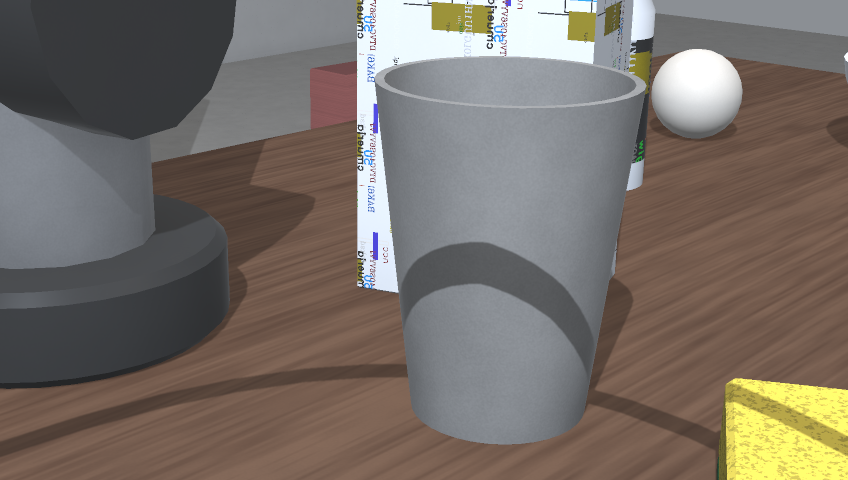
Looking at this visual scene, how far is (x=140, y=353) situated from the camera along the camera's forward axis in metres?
0.419

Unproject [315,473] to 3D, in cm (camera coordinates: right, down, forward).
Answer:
(-3.2, 7.0, 35.8)

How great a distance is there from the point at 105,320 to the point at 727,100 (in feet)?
1.512

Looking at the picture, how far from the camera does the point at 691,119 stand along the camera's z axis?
0.745m

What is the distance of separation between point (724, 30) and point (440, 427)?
17.187ft

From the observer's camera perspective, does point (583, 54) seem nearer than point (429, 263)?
No

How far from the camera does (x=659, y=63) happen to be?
3.383ft

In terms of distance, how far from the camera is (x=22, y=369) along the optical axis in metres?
0.403

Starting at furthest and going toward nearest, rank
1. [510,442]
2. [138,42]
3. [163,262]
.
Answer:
[163,262] → [138,42] → [510,442]

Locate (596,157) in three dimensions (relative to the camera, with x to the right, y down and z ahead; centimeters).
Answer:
(5.0, -2.4, 34.4)

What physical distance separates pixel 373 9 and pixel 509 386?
6.82 inches

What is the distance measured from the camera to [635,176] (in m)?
0.654

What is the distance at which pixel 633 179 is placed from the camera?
2.145ft

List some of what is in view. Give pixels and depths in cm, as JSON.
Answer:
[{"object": "cup", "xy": [504, 233], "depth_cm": 34.6}]

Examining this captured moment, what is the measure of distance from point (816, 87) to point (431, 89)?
2.047 ft

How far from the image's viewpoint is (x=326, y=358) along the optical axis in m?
0.437

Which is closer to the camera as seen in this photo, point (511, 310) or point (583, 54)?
point (511, 310)

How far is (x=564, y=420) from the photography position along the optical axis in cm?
38.2
